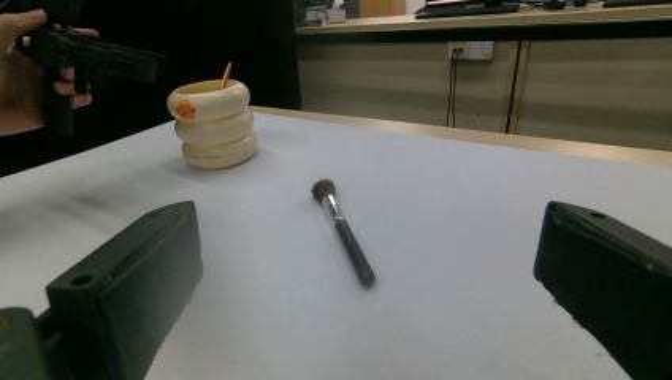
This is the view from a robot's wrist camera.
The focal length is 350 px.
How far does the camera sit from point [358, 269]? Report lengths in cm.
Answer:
25.1 centimetres
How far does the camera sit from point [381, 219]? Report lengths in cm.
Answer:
32.0 centimetres
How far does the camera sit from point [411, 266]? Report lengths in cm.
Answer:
26.0 centimetres
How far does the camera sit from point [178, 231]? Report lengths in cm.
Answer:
7.4 centimetres
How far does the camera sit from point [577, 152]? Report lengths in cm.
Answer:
44.1 centimetres
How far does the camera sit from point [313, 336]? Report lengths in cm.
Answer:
21.4 centimetres
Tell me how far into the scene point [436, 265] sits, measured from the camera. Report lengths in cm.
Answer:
26.0 centimetres
